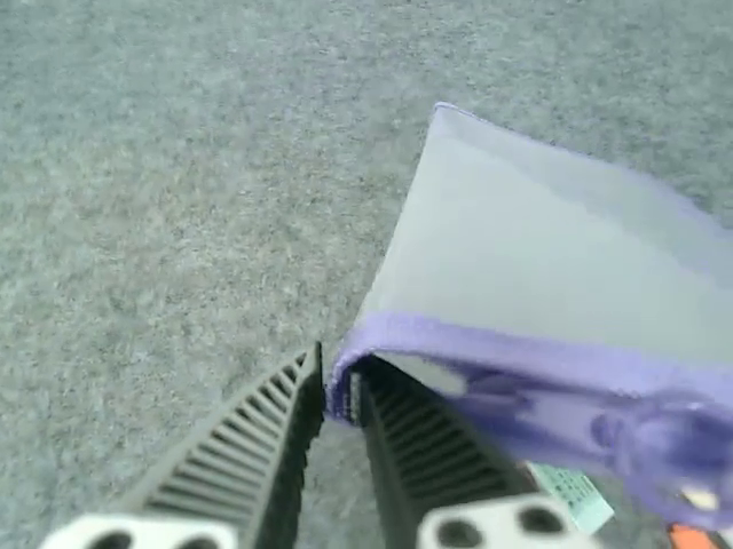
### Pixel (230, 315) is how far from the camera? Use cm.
Roughly 24.1 centimetres.

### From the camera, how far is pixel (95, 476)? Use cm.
I'd estimate 20.5 centimetres.

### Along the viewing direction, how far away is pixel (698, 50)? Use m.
Depth: 0.346 metres.

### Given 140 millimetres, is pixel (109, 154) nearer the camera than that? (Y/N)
N.

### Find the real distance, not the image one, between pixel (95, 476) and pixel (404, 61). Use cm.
Close to 28.8 centimetres.

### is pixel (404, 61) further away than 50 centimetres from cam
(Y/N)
N.

